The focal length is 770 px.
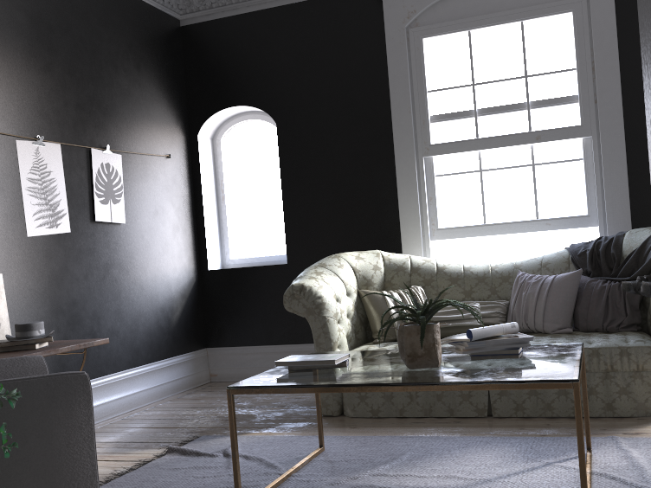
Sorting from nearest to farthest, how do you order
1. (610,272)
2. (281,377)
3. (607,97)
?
(281,377) < (610,272) < (607,97)

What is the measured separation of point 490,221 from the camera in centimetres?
651

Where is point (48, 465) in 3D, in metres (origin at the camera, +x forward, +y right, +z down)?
(2.20, -0.81, 0.65)

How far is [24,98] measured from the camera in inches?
209

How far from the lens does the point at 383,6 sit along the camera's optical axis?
6.70 metres

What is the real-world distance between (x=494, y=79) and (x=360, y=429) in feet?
10.6

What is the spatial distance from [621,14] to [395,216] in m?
2.42

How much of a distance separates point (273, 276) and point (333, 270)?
1570 mm

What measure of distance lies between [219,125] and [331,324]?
10.4 feet

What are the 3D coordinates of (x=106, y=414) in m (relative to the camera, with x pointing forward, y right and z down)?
(5.78, -1.67, 1.30)

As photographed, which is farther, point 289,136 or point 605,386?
point 289,136

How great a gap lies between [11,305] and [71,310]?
609 millimetres

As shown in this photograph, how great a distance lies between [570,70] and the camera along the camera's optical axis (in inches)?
246

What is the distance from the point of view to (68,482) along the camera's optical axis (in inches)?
87.7

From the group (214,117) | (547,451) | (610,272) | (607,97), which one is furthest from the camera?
(214,117)

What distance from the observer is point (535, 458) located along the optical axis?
3825 millimetres

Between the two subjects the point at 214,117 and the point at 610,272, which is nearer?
the point at 610,272

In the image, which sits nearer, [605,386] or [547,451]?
[547,451]

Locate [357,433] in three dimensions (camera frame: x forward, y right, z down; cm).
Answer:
(471, 20, 117)

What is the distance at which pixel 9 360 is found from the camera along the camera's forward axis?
2.87m

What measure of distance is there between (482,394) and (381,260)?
154 centimetres

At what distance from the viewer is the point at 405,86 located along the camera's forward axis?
6632 millimetres

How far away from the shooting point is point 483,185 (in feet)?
21.4
